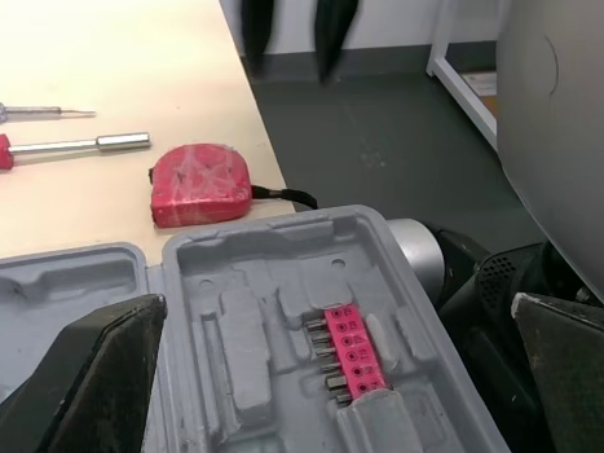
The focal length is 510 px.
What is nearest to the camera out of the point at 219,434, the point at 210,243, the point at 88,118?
the point at 219,434

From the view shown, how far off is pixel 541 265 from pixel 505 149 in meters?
0.071

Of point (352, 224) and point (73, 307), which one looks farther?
point (352, 224)

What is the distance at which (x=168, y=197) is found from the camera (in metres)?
0.291

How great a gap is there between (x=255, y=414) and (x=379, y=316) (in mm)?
75

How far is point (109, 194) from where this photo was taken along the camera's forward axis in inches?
12.50

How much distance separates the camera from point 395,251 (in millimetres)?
259

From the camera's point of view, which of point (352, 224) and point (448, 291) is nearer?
point (352, 224)

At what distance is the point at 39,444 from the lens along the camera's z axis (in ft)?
0.181

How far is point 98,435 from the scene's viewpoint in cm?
6.6

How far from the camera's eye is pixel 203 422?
0.191 metres

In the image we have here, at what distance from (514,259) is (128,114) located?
0.933ft

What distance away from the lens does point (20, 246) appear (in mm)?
282

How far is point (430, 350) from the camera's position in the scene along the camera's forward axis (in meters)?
0.223

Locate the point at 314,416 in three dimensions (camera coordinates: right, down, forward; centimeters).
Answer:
(0.6, 8.1, 21.3)

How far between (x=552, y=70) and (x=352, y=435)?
15.2 centimetres

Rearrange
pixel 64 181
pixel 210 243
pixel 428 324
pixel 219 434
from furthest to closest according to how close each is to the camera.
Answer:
pixel 64 181 > pixel 210 243 > pixel 428 324 > pixel 219 434

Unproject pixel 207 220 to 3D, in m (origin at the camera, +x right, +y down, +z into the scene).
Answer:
(-0.055, -0.003, 0.299)

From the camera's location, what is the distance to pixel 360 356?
0.219 meters

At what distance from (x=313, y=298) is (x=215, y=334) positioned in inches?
1.91

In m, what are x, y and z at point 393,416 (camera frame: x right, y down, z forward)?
(0.037, 0.076, 0.199)

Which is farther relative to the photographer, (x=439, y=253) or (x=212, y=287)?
(x=439, y=253)
